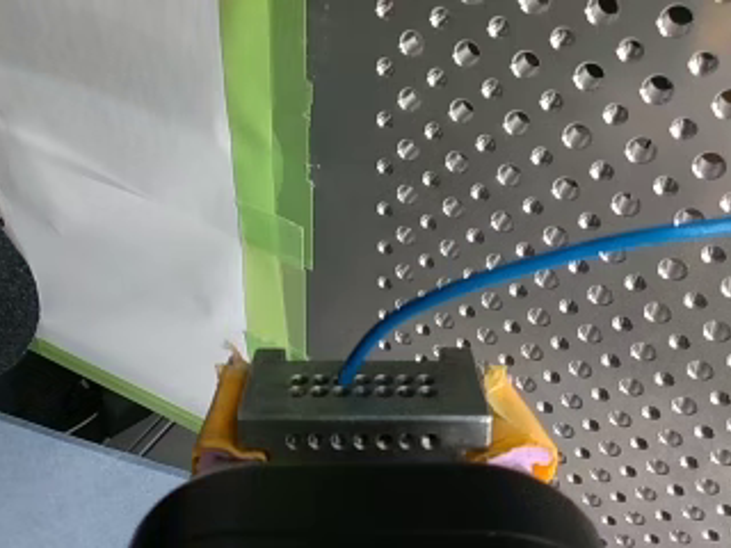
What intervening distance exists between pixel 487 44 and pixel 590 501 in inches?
8.75

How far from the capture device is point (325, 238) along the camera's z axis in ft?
1.035

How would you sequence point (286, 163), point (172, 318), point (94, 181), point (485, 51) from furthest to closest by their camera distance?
1. point (172, 318)
2. point (94, 181)
3. point (286, 163)
4. point (485, 51)

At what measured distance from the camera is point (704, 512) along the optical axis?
0.969 feet

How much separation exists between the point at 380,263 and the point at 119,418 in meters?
0.838

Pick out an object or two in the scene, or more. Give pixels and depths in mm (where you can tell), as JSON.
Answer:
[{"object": "green tape", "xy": [270, 172], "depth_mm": 309}, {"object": "blue cable", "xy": [569, 252]}]

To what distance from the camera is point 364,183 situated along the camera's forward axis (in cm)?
28.4

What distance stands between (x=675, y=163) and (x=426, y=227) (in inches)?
3.83

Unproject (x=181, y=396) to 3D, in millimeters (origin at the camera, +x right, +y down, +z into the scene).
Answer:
(-133, 88, 493)

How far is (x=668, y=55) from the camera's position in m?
0.200

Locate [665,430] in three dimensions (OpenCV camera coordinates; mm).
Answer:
(121, 63, 280)

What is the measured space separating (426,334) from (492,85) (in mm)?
125

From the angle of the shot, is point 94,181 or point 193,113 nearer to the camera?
point 193,113

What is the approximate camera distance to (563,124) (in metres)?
0.227

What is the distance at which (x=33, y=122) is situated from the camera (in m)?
0.410

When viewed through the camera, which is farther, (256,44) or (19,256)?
(19,256)

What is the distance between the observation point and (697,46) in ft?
0.641

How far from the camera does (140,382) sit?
51.5 cm
